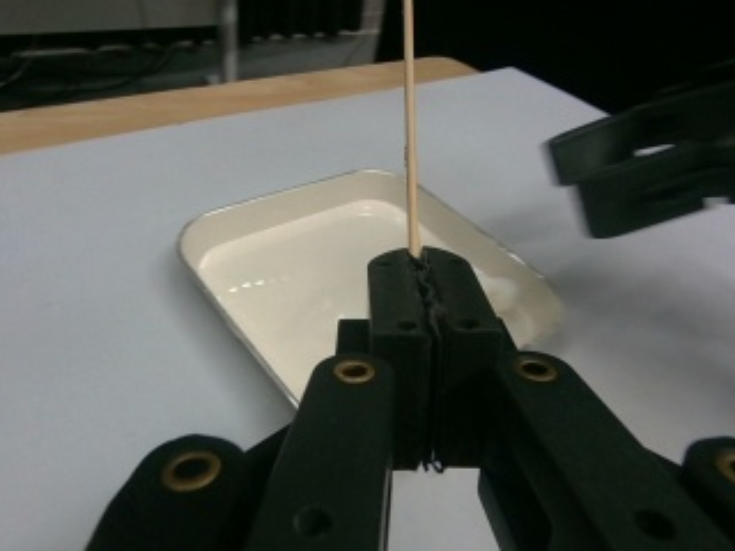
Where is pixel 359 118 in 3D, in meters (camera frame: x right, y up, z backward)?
(-0.006, 0.128, -0.407)

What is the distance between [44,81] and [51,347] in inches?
72.45

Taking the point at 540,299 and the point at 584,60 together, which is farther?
the point at 584,60

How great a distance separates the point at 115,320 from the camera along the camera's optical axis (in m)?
0.22

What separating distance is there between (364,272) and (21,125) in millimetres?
283

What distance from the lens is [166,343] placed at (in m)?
0.21

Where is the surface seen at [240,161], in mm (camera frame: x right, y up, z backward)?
(-84, 75, -328)

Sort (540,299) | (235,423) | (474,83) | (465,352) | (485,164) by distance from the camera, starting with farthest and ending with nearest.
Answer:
(474,83) → (485,164) → (540,299) → (235,423) → (465,352)

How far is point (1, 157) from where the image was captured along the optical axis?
0.29 m

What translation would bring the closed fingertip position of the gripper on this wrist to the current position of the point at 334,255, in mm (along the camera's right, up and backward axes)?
(-28, 18, -157)

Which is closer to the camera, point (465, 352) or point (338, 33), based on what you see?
point (465, 352)

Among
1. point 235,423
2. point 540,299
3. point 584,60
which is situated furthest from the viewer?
point 584,60

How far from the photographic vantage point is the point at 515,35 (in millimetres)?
973

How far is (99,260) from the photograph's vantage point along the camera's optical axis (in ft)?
0.79

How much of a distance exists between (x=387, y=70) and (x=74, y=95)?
147.3 cm

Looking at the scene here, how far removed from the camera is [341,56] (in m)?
2.23

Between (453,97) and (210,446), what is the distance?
1.531ft

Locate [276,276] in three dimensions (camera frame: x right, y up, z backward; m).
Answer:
(-0.045, -0.001, -0.251)

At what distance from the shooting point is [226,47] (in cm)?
162.1

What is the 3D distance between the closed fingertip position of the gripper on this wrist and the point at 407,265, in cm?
1.6

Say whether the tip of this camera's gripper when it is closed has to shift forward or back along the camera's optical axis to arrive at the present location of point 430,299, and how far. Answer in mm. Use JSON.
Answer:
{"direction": "back", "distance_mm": 25}

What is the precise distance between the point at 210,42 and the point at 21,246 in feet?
6.91

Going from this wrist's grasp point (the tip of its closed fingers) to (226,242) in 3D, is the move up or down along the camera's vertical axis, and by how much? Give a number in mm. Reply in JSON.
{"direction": "up", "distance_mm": 25}

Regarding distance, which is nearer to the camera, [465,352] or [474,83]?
[465,352]

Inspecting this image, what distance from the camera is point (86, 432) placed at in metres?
0.18

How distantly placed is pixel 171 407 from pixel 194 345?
0.03m

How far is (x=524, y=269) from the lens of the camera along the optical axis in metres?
0.26
